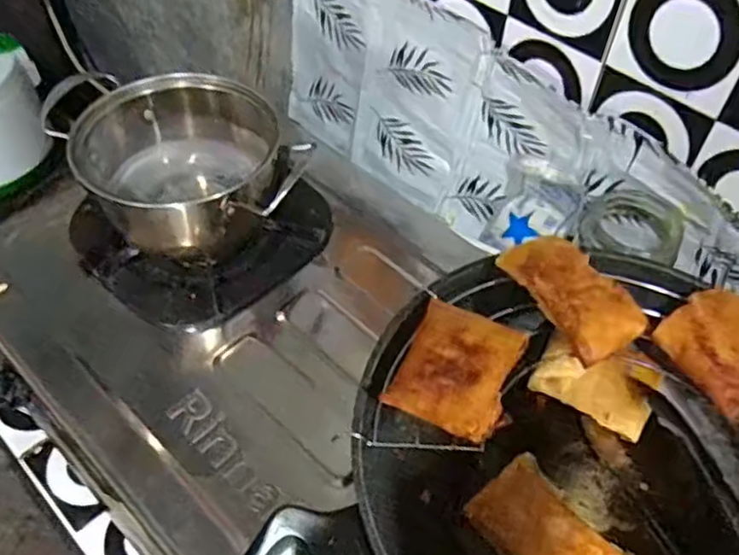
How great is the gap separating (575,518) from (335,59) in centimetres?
55.9

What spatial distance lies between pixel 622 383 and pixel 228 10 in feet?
2.420

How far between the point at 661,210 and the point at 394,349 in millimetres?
282

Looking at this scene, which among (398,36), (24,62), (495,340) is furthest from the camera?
(24,62)

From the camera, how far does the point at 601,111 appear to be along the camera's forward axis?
570 mm

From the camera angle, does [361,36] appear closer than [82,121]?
No

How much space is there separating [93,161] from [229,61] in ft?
1.551

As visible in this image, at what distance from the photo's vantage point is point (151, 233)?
23.82 inches

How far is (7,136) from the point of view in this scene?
1.072 m

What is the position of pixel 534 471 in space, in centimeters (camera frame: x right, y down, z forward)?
(11.2, 13.2, 45.9)

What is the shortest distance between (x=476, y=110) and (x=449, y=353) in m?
0.343

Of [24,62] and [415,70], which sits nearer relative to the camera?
[415,70]

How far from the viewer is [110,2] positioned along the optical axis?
1.209 metres

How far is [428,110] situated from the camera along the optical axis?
73.1cm

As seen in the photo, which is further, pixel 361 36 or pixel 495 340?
pixel 361 36

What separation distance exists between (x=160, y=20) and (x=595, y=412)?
97.8 cm

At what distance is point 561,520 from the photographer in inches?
17.12

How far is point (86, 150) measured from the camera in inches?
22.73

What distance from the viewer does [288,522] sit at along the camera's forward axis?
0.361 metres

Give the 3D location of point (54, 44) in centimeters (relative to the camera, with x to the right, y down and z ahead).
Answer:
(-63.7, -47.0, 136.4)

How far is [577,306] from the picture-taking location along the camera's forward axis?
0.441m

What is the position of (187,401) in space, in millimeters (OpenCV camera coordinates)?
(-146, 100, 542)

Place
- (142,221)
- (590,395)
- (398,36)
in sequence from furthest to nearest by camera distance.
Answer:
(398,36)
(142,221)
(590,395)
